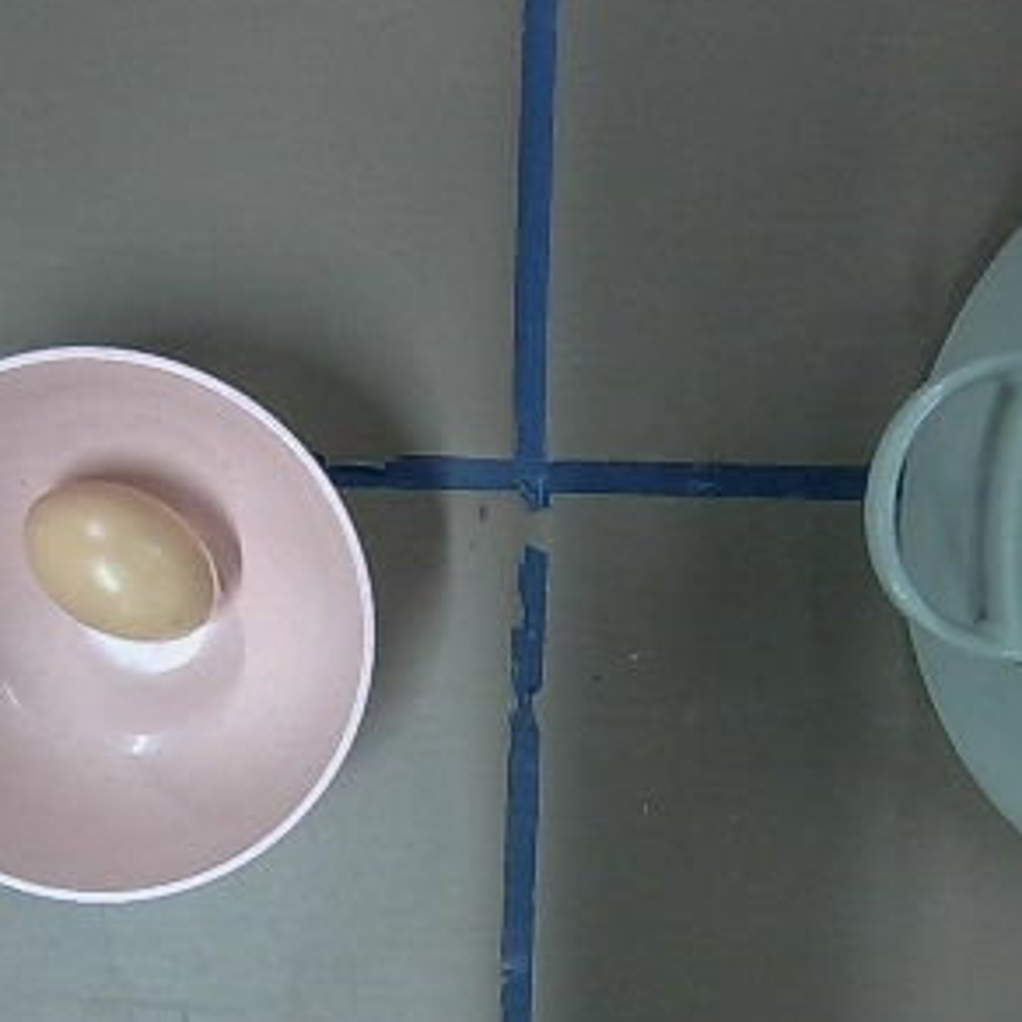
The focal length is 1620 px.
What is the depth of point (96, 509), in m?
0.464
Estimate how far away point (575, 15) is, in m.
0.471
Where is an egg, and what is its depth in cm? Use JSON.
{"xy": [117, 561], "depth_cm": 46.2}
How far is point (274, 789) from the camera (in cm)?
46.7
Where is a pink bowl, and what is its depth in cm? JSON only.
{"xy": [78, 764], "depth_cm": 49.3}
